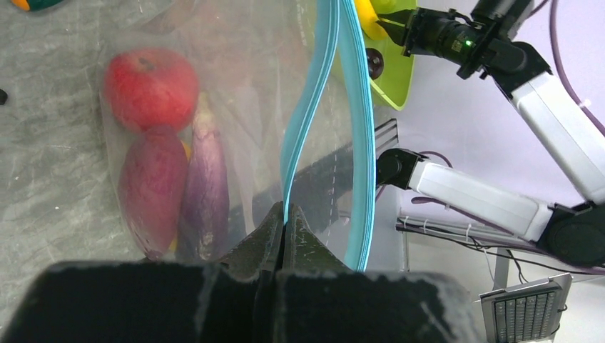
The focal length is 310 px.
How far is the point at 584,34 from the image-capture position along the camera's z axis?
1.795 ft

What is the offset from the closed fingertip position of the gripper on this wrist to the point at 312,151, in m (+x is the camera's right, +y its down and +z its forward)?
(0.025, -0.055, 0.389)

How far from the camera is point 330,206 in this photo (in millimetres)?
571

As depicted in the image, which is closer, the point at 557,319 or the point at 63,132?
the point at 63,132

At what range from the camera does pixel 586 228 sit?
384 millimetres

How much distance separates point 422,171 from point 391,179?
0.174ft

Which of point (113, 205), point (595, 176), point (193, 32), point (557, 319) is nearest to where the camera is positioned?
point (113, 205)

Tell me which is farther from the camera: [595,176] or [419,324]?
[595,176]

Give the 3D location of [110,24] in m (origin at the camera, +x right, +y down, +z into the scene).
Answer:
(-0.174, -0.135, 0.277)

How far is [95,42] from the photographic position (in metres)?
0.269

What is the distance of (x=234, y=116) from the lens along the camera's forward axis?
1.322 feet

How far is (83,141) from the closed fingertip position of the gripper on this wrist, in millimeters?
225

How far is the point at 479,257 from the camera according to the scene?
0.865 meters

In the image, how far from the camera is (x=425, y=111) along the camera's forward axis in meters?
0.774

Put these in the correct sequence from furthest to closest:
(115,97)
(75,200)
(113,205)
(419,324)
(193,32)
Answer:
(193,32)
(113,205)
(75,200)
(115,97)
(419,324)

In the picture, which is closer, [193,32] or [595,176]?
[193,32]

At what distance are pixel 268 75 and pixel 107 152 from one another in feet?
0.778

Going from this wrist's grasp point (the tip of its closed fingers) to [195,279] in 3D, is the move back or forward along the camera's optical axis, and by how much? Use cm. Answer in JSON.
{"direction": "back", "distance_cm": 11.6}

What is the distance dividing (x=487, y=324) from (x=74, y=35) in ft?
3.004

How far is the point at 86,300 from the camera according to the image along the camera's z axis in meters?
0.031

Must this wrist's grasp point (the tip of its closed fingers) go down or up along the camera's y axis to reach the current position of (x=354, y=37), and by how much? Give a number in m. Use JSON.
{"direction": "up", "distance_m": 0.072}

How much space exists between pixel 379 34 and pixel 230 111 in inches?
15.06

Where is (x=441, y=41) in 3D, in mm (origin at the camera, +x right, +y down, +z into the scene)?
(224, -212, 489)

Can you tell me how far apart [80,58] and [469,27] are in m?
0.502

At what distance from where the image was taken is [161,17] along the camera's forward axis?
31.8cm

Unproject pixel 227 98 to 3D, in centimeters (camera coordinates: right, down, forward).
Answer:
(-9.5, -9.6, 39.4)
